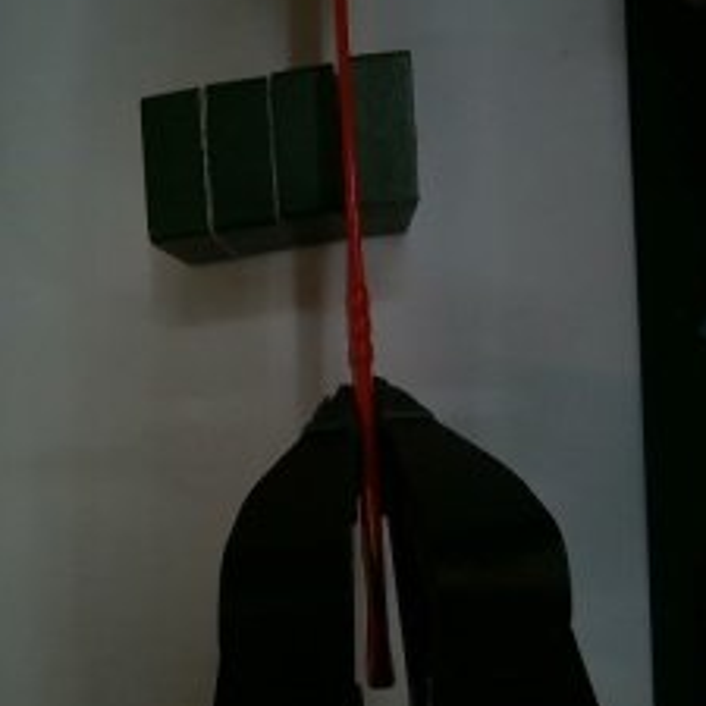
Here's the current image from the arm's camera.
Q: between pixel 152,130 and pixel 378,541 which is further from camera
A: pixel 152,130
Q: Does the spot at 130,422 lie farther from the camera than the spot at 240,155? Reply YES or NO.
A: YES
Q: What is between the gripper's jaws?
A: A thin red stick-like object
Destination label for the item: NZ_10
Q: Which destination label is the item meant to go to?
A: NZ_10
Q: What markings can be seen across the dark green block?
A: It has thin pale lines running across it, dividing it into sections.
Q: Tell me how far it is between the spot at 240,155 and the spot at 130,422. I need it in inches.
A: about 3.7 inches
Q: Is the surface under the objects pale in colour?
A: Yes, the surface is a pale whitish grey.
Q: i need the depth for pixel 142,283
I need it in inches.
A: about 7.8 inches
